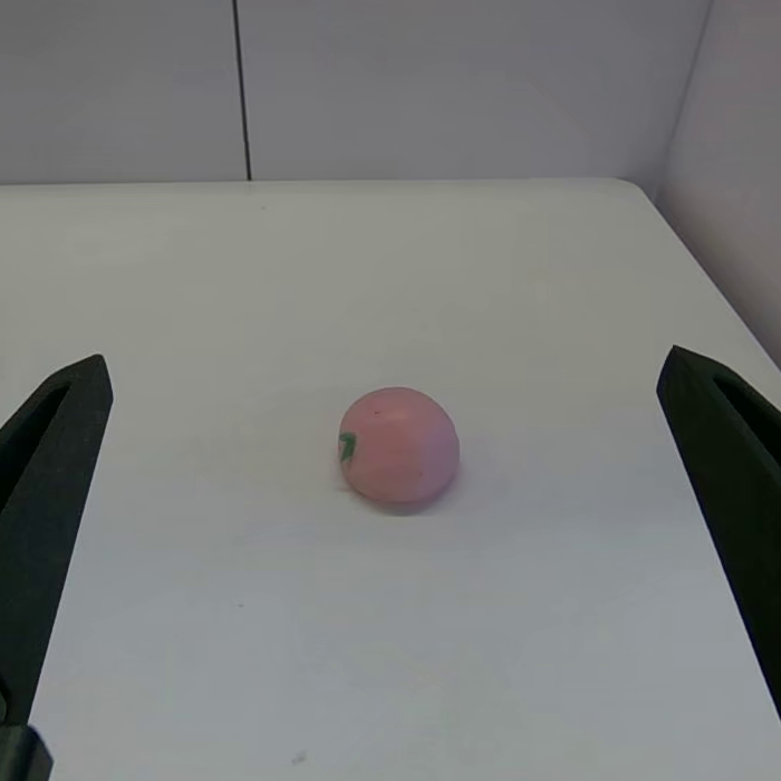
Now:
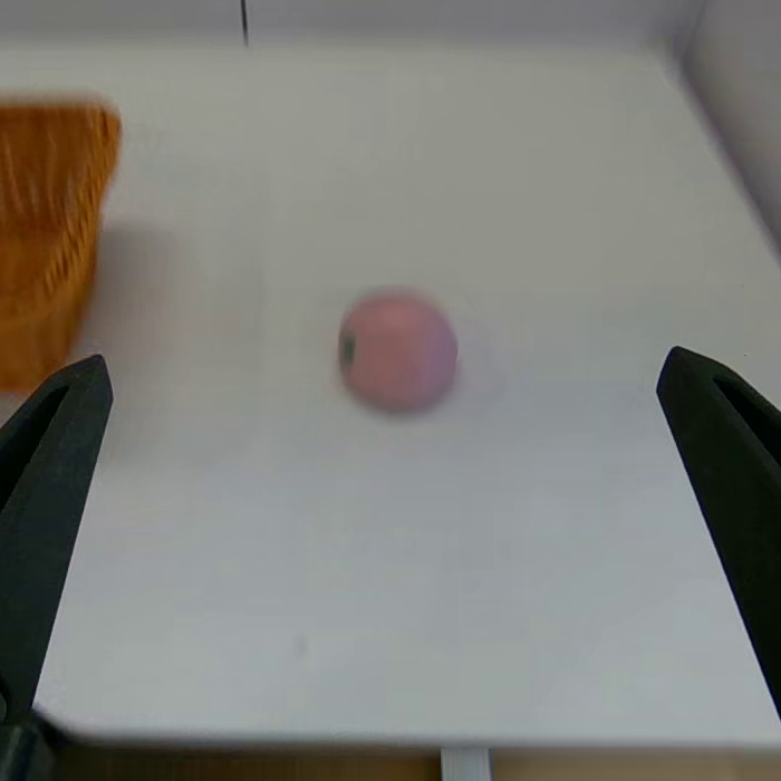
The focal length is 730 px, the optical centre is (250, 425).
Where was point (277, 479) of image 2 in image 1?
[275, 579]
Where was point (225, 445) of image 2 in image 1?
[221, 545]
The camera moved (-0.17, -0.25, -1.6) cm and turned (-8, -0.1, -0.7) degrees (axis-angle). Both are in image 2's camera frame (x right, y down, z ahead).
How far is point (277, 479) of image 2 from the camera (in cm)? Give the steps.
In image 1: (275, 579)
Lens distortion: small
Without the rotation = (275, 579) rotated by (8, 0.1, 0.7) degrees = (275, 475)
Parallax in y = 475 - 479 = -4 px, too small to triangulate
Depth by eye ≈ 42.6 cm
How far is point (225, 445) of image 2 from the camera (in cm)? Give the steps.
In image 1: (221, 545)
Lens distortion: small
Without the rotation = (221, 545) rotated by (8, 0.1, 0.7) degrees = (222, 442)
Parallax in x = 222 - 225 = -3 px, too small to triangulate
Depth by eye ≈ 44.0 cm
